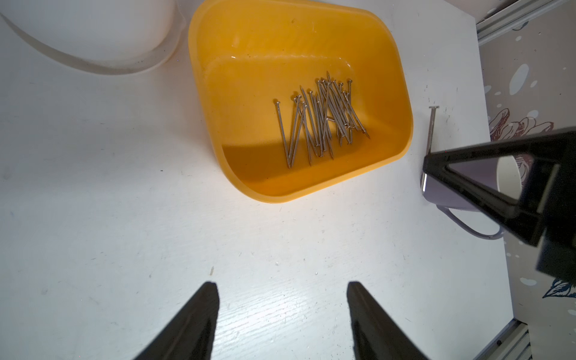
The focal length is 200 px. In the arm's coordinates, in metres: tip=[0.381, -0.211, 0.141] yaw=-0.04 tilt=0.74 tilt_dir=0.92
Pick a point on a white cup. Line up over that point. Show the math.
White cup: pixel (93, 28)
Spot straight below the gripper: (227, 242)
Offset right in the picture: about -0.094 m
Offset up in the picture: about 0.131 m
Picture right, in the arm's axes = (cos(yaw), sin(yaw)) = (cos(-0.04), sin(-0.04)) = (0.999, -0.040)
Picture up, in the arm's axes = (-sin(yaw), cos(yaw)) = (0.040, 0.999)
Move = offset right * picture right + offset up * picture up = -0.094 * (0.999, -0.040) + 0.131 * (0.040, 0.999) = (-0.089, 0.135) m
Goal = tip + move = (0.381, -0.211) + (-0.089, 0.135) = (0.292, -0.076) m
Length of the move = sqrt((-0.089)^2 + 0.135^2) = 0.162 m
Already lined up (within 0.02 m)? 0.162 >= 0.02, so no
